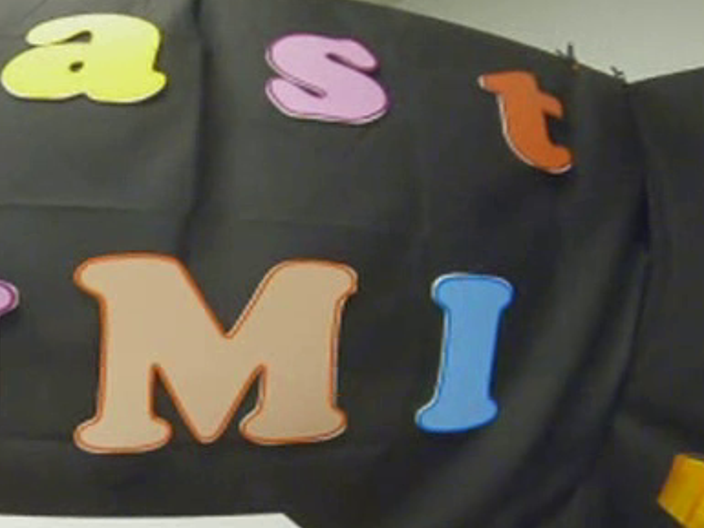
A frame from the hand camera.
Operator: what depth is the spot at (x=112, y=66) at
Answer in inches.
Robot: 24.9
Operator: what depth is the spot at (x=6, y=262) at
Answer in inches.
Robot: 21.5
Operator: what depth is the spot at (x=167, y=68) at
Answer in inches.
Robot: 25.9
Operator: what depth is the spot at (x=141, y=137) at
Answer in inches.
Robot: 24.9
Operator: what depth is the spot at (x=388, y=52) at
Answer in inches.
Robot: 31.3
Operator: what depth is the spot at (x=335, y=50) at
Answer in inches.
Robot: 30.0
